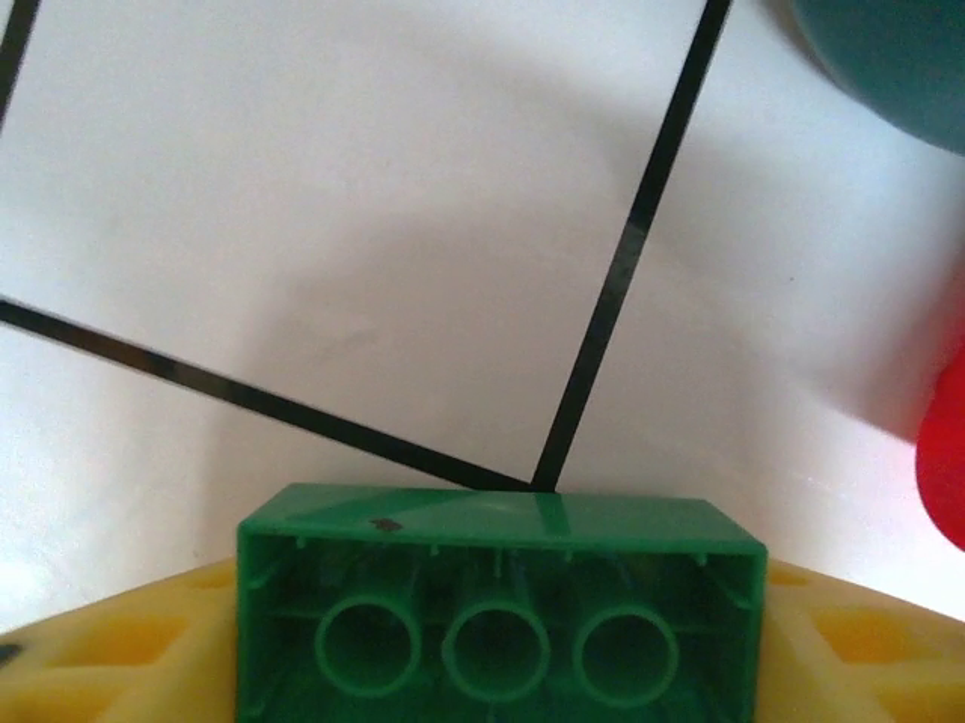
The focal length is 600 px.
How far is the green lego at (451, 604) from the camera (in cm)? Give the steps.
Actual size ≈ 6.2 cm
Endpoints: (238, 604), (762, 604)
Size in pixels = 762 − 238 = 524 px
Depth = focal length × actual size ÷ size in pixels = 600 × 6.2 ÷ 524 = 7.1 cm
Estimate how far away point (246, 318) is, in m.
0.093
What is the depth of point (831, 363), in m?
0.093
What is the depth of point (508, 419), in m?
0.094
